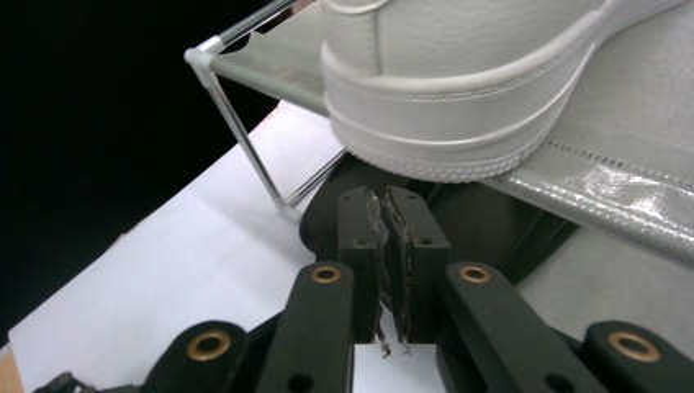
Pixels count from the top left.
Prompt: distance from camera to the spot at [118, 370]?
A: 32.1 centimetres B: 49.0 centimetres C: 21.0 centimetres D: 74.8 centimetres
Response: A

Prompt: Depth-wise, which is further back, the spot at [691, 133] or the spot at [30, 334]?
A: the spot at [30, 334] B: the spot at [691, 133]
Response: A

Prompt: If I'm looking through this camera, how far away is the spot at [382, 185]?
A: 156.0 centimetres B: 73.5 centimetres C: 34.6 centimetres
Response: C

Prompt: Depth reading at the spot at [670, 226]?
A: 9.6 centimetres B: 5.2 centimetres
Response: A

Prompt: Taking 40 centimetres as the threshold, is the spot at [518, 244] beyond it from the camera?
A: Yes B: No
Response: B

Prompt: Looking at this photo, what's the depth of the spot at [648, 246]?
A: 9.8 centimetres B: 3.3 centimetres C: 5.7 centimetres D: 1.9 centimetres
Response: A

